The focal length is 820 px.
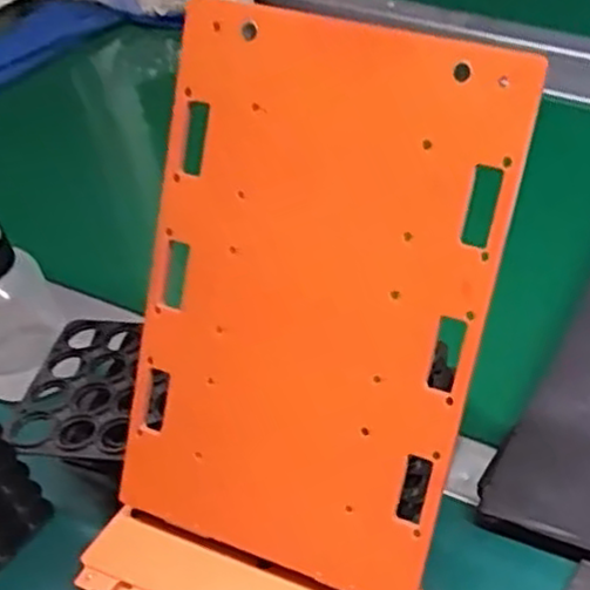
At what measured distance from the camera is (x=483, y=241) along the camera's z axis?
0.324 metres

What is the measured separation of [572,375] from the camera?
46.8cm

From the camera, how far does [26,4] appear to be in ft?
3.294

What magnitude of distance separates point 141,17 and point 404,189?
691mm

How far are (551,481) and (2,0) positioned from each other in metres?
0.853

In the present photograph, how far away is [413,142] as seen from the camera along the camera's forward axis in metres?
0.340

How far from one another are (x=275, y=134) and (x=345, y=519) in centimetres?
16.7

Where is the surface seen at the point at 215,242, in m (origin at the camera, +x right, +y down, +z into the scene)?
(-0.033, -0.021, 0.388)

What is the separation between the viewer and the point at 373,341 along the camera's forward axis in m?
0.350

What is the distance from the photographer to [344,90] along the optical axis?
0.352 meters

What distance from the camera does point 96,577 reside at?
39.9 centimetres

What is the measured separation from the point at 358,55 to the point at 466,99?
0.046 meters

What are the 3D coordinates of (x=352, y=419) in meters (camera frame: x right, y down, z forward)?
(0.025, 0.054, 0.353)

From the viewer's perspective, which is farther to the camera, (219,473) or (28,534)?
(28,534)

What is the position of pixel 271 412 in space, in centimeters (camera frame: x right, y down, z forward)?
(-1.0, 5.4, 37.5)

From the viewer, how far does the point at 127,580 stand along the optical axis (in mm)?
396

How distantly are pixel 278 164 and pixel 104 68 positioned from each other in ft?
2.255

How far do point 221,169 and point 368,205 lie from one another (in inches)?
2.80

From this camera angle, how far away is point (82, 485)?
48.9cm

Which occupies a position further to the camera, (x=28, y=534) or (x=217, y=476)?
(x=28, y=534)
